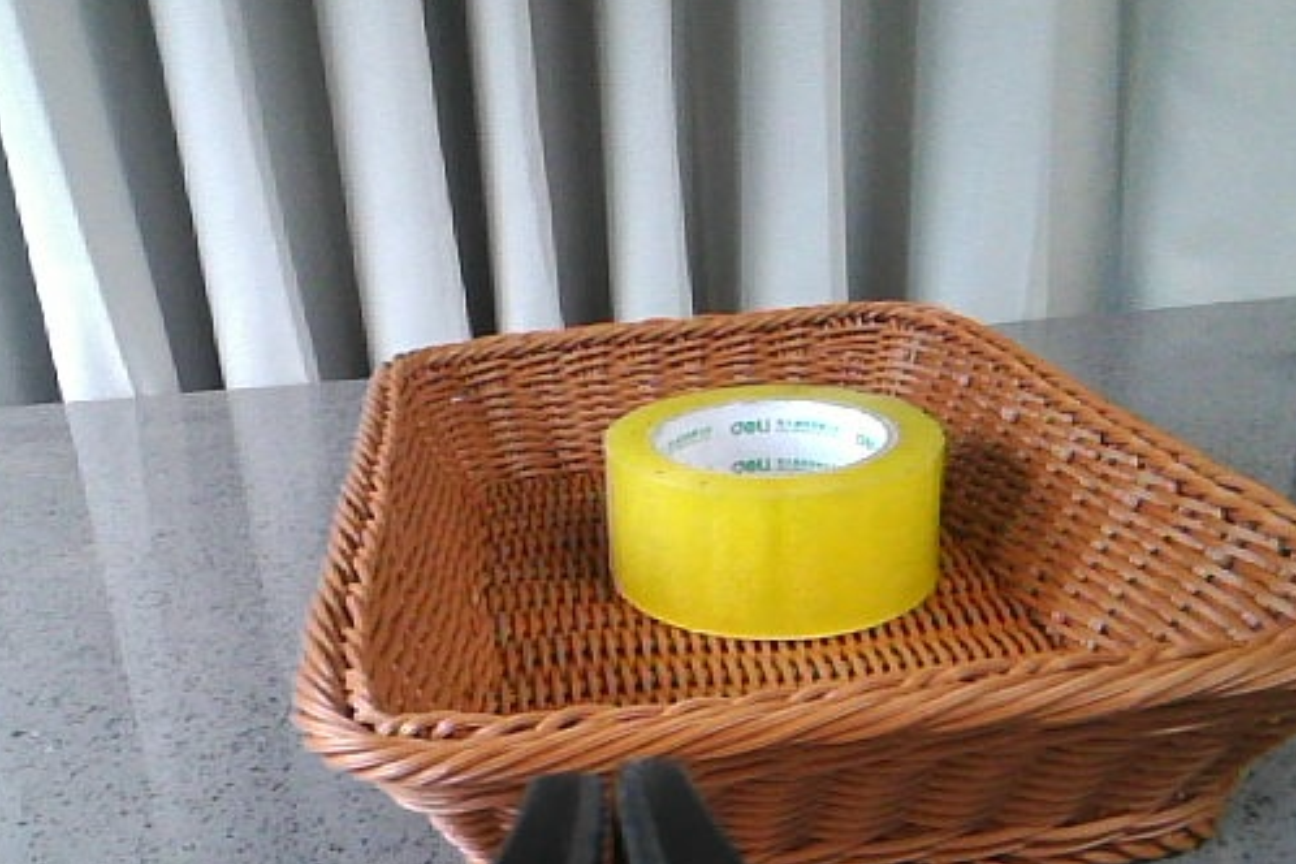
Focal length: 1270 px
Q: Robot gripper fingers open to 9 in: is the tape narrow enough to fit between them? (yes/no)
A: Yes.
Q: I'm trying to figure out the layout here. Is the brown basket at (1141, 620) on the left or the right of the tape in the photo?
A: right
